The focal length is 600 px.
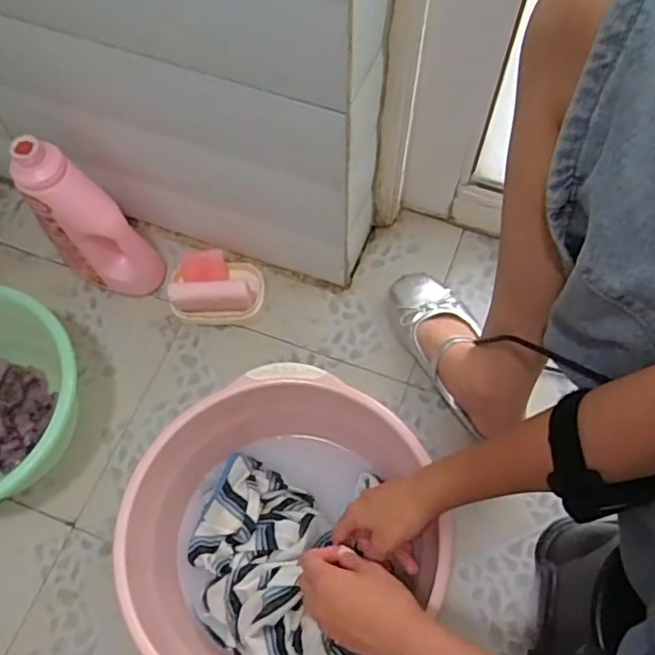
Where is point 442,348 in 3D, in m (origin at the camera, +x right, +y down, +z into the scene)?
(0.130, 0.027, 0.685)

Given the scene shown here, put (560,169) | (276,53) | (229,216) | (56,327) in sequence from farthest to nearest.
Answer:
(229,216) > (56,327) > (276,53) > (560,169)

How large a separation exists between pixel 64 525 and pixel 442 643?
0.481m

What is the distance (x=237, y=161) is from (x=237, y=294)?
0.159 meters

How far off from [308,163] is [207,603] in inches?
18.39

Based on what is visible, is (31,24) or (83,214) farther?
(83,214)

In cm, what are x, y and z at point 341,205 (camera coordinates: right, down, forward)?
(1.5, -13.0, 67.7)

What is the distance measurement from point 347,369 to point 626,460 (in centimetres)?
42.3

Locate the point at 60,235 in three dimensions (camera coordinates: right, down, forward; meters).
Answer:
(-0.318, -0.106, 0.730)

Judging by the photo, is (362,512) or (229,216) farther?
(229,216)

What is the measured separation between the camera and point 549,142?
41.0 cm

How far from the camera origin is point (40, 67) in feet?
2.158

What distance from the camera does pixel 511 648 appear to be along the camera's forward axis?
612 mm

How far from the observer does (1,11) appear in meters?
0.606

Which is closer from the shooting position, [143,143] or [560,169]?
[560,169]

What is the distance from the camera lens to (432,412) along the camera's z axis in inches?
29.11

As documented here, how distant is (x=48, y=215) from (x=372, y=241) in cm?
41.1

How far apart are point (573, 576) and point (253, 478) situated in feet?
1.117

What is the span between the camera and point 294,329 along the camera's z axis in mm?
788

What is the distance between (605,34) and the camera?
0.334m

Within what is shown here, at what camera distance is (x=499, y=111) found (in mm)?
707

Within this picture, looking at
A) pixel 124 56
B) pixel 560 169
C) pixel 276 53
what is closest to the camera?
pixel 560 169

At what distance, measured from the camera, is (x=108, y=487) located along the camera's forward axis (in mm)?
706
